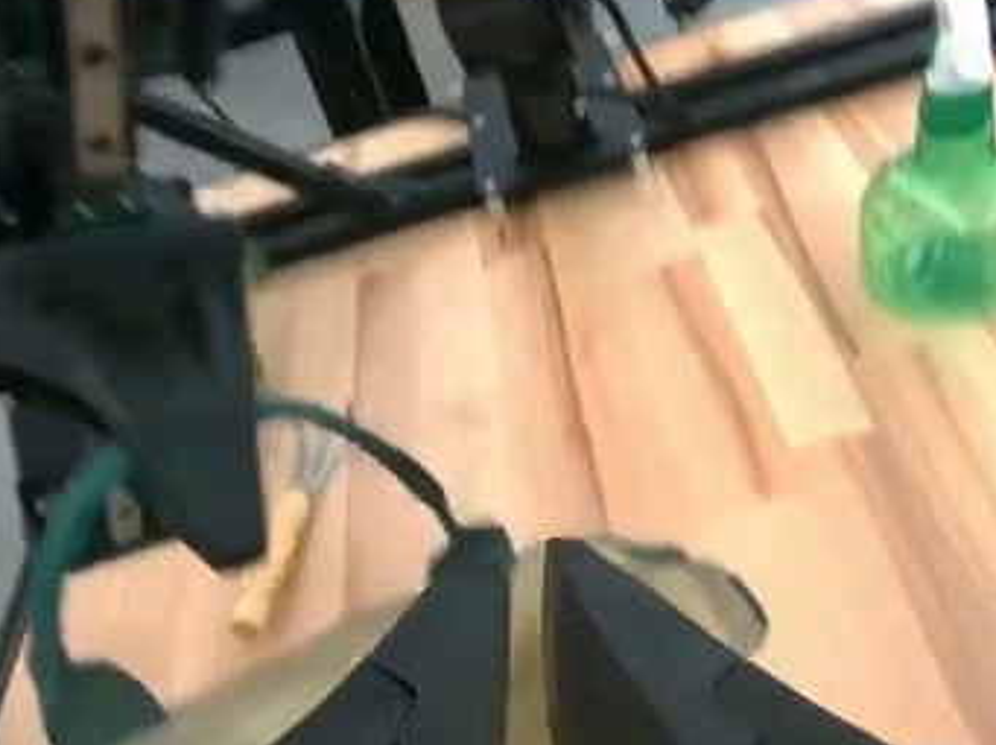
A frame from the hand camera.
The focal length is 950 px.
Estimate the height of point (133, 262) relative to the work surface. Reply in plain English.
Point (133, 262) is 271 mm above the work surface.
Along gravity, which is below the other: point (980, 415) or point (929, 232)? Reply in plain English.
Of point (980, 415) and point (929, 232), point (980, 415) is lower.
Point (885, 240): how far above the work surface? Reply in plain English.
Point (885, 240) is 34 mm above the work surface.
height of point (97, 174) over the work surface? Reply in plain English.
Measured up from the work surface, point (97, 174) is at 289 mm.
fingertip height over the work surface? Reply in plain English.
To bring its tips level with the work surface, the hand must descend 275 mm.
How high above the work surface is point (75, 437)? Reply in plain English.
Relative to the work surface, the height of point (75, 437) is 242 mm.
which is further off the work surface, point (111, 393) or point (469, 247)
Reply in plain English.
The one that's higher is point (111, 393).
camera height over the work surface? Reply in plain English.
The lens's height over the work surface is 362 mm.
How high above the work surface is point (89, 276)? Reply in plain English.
Measured up from the work surface, point (89, 276) is at 274 mm.
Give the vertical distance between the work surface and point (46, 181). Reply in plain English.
Measured up from the work surface, point (46, 181) is at 291 mm.
